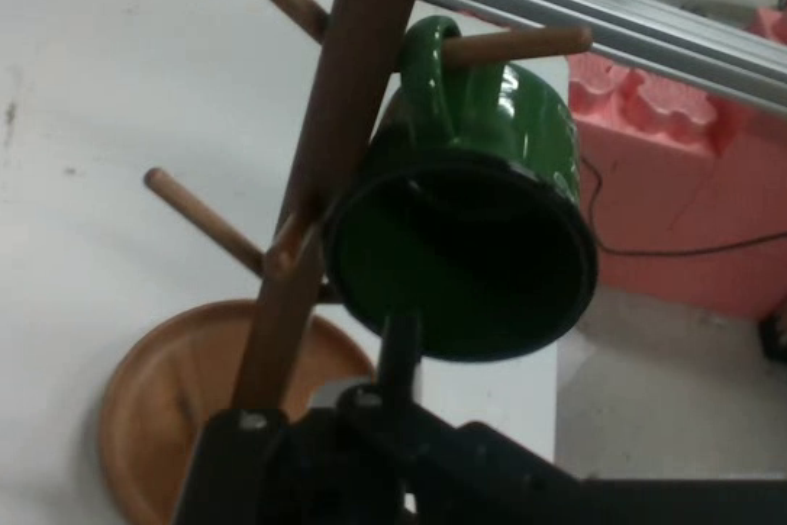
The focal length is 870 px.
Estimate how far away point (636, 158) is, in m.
1.272
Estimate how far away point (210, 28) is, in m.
0.705
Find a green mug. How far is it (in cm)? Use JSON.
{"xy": [455, 228], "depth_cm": 36.1}
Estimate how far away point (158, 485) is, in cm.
43.5
